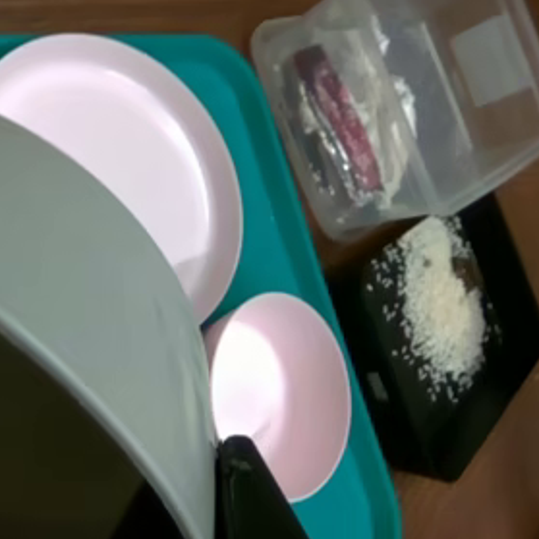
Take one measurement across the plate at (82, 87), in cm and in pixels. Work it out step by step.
Real size ≈ 17.6 cm
Opposite edges: (27, 44), (240, 249)
Apparent size = √((240 − 27)² + (249 − 44)²) = 296 px
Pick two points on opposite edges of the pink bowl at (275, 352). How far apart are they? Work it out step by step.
Real size ≈ 11.9 cm
Opposite edges: (260, 296), (301, 499)
Apparent size = √((301 − 260)² + (499 − 296)²) = 207 px
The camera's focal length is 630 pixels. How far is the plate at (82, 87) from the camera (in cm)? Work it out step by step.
Depth = focal length × real size / apparent size = 630 × 17.6 / 296 = 37.5 cm
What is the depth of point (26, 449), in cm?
12.8
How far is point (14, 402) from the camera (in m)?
0.126
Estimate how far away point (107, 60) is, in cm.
38.1
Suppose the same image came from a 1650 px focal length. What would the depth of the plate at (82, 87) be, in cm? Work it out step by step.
Depth = focal length × real size / apparent size = 1650 × 17.6 / 296 = 98.1 cm
